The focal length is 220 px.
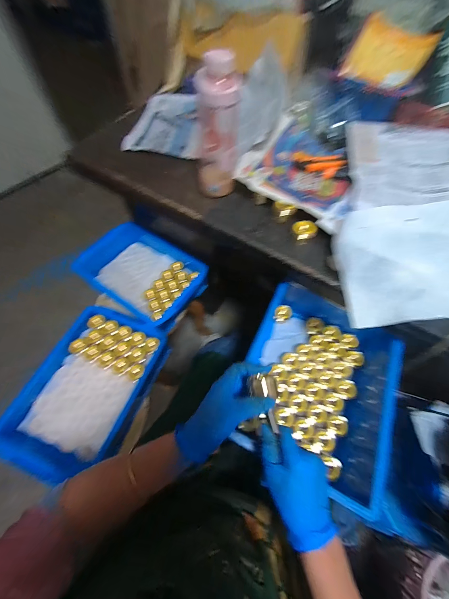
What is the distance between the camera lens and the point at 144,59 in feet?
2.362

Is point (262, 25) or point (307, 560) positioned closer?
point (307, 560)

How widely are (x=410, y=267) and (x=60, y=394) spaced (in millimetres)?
780

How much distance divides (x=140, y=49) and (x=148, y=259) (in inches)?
25.89

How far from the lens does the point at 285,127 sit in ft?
1.759

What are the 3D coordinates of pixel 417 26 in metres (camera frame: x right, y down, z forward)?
(0.472, -0.665, 0.537)

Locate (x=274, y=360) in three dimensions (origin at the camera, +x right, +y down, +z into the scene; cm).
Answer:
(11.8, 14.5, 52.2)

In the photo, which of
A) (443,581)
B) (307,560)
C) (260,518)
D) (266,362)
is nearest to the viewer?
(307,560)

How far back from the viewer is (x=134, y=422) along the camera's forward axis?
56.0 cm

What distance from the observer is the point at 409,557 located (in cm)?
67.0

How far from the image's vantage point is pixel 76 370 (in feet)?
1.795

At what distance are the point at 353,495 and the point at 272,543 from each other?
0.523 feet

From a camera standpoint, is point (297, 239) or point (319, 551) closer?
point (319, 551)

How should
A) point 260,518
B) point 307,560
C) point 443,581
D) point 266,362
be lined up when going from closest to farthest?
1. point 307,560
2. point 260,518
3. point 266,362
4. point 443,581

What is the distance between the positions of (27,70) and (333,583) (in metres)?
2.082

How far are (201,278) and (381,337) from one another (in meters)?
0.475

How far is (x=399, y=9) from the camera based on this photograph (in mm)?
530

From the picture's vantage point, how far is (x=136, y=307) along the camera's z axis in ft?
2.179

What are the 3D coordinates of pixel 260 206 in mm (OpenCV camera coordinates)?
(78, -200, 474)

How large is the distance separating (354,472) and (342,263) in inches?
15.13

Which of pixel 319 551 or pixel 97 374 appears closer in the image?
pixel 319 551

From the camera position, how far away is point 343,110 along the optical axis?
57.9cm

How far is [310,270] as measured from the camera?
423mm
